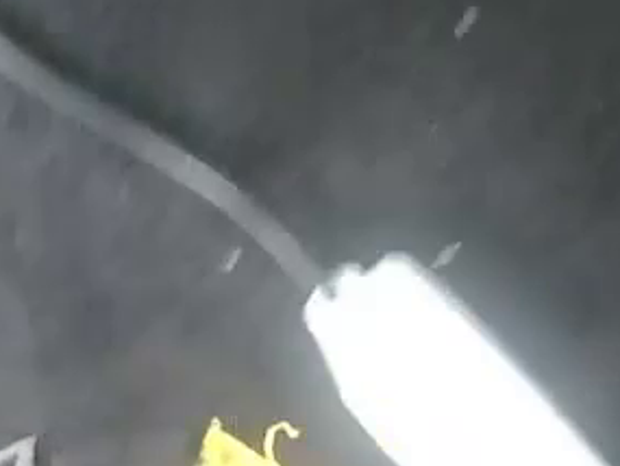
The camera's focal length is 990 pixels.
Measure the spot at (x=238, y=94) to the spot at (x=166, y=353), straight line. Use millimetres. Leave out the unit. 47
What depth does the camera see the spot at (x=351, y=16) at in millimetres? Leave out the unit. 153
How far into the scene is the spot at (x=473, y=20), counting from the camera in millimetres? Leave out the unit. 159
